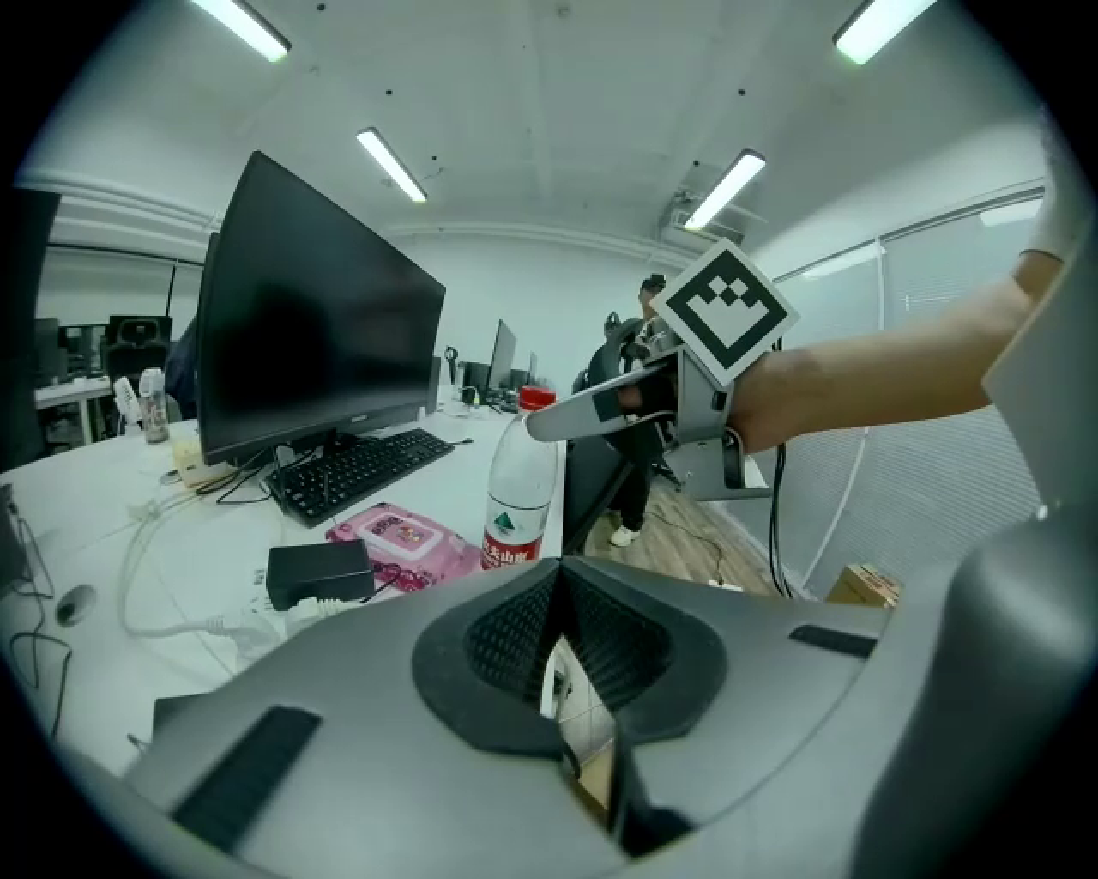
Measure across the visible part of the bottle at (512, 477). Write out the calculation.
Real span ≈ 6.0 cm
Endpoints: (489, 474), (555, 485)
Span in pixels = √((555 − 489)² + (485 − 474)²) = 67 px
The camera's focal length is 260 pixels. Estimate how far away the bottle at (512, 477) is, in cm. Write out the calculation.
Distance = focal length × real span ÷ span in pixels = 260 × 6.0 ÷ 67 = 23.3 cm
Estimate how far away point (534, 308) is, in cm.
302.6
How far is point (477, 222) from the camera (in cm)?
261.2
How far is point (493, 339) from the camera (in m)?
3.090
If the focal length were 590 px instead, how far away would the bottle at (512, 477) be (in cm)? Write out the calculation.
Distance = focal length × real span ÷ span in pixels = 590 × 6.0 ÷ 67 = 52.8 cm
